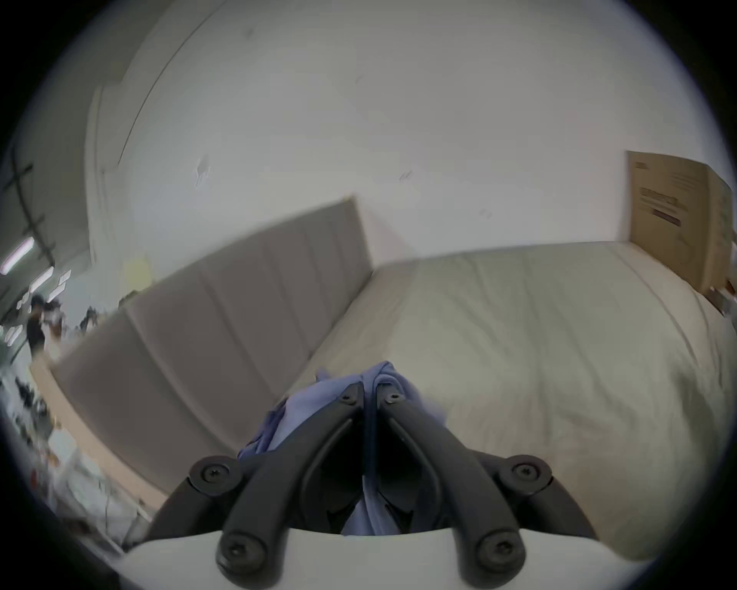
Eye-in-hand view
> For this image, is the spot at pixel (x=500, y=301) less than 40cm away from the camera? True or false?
false
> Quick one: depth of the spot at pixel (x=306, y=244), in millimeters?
621mm
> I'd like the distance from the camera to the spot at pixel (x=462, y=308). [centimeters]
60.8cm
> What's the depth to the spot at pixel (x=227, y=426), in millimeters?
303mm
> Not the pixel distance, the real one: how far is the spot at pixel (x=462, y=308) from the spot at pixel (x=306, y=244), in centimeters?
50.1cm
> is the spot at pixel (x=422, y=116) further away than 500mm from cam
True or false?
true
